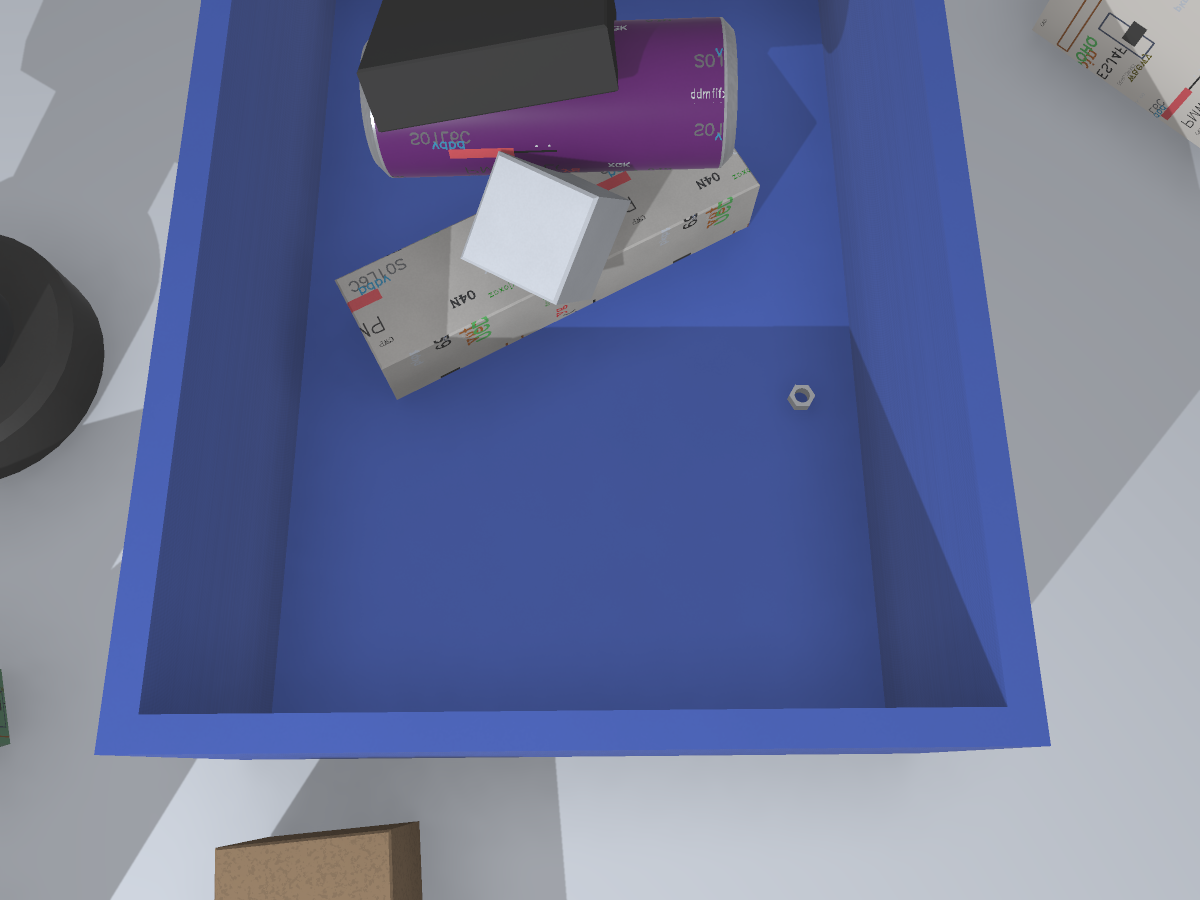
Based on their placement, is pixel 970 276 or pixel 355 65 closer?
pixel 970 276

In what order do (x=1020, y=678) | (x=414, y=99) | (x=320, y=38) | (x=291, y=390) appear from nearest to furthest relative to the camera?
(x=1020, y=678) → (x=414, y=99) → (x=291, y=390) → (x=320, y=38)

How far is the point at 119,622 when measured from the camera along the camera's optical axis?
27.8cm

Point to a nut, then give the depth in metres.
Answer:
(803,390), 0.424 metres

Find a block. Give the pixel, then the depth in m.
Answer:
[544, 230], 0.357 m

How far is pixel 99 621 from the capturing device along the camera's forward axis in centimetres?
39.7

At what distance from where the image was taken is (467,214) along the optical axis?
45.3cm

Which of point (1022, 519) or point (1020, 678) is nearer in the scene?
point (1020, 678)

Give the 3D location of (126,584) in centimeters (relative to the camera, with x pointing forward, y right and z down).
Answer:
(28.2, -13.5, 3.8)

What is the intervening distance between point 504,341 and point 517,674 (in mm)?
141

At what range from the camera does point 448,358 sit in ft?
1.357

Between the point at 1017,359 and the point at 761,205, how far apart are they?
0.133 metres

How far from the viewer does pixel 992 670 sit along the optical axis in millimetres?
284

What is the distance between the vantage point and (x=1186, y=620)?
0.401 metres

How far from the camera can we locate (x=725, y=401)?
1.397 feet

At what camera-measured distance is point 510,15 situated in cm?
33.7

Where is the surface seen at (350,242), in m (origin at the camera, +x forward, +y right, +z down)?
(0.448, -0.113, -0.094)

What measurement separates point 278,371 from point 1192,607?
0.382 m

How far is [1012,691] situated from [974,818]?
0.424 feet
